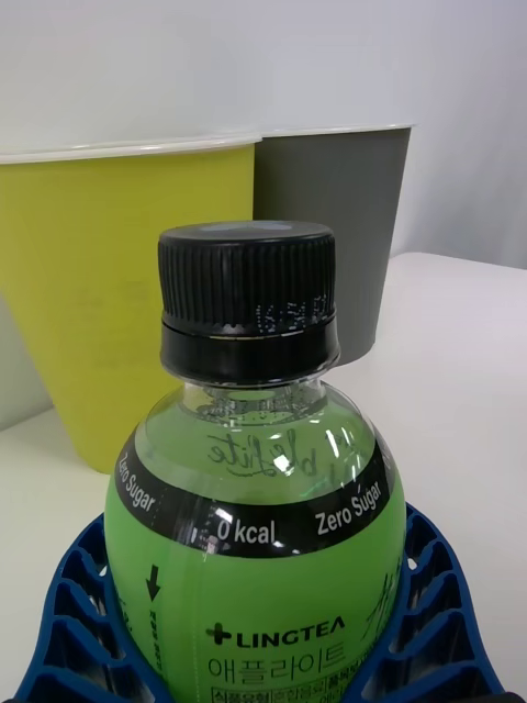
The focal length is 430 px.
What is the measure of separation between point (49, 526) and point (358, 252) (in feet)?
1.099

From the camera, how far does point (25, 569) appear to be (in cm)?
26.5

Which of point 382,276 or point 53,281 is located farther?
point 382,276

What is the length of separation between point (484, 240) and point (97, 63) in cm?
95.7

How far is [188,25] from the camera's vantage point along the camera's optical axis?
40.9 cm

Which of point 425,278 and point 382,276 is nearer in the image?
point 382,276

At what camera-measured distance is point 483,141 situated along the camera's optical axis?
872mm

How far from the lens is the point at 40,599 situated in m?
0.248

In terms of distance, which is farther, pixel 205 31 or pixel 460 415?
pixel 205 31

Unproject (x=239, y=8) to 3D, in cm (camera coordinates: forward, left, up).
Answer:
(43.9, 2.2, 35.5)

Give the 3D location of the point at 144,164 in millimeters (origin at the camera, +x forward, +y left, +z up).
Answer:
(215, 59, 95)

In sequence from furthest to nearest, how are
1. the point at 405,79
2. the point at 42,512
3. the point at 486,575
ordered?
the point at 405,79
the point at 42,512
the point at 486,575

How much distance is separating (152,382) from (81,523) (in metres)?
0.110

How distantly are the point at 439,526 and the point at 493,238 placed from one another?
1.001 metres

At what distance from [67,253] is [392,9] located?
61.0 cm

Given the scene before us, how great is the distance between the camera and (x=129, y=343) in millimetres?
268

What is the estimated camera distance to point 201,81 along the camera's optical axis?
435 millimetres

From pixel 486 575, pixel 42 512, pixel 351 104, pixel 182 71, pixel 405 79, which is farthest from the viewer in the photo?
pixel 405 79

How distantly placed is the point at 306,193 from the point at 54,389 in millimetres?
251

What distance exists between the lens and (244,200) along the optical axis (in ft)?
0.895

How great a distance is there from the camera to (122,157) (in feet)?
0.687

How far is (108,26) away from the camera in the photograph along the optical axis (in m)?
0.362

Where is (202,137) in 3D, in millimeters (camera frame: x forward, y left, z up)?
(456, 63, 229)
